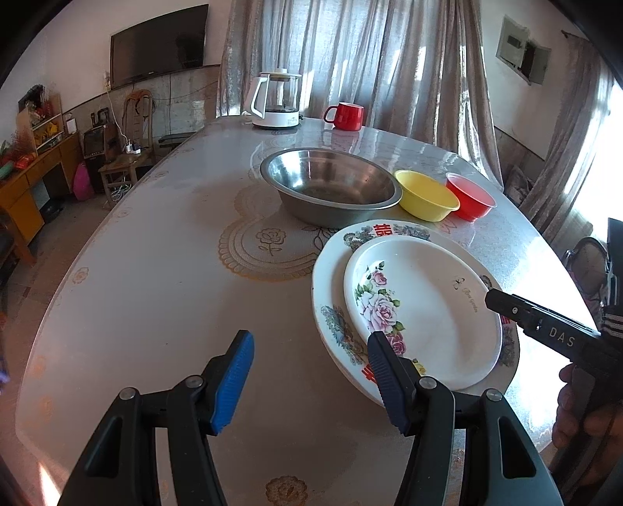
**Question:** Please give distance of the point at <284, 414> from the small rose-patterned plate at <425, 308>. I need it in cm.
**Answer:** That's roughly 15.1 cm.

**Question:** How far into the scene is the round table at <156, 273>, counting from the camera (cm)?
**Answer:** The round table at <156, 273> sits about 20.2 cm away.

**Question:** Could you estimate how far the point at <231, 312> is from the camera (cm)?
**Answer:** Close to 18.7 cm.

**Question:** Find the steel bowl. Give the pixel, then the depth in cm.
**Answer:** <331, 191>, 32.2 cm

**Question:** How far is the red mug from where the picture was taken (cm)?
**Answer:** It's about 60.8 cm away.

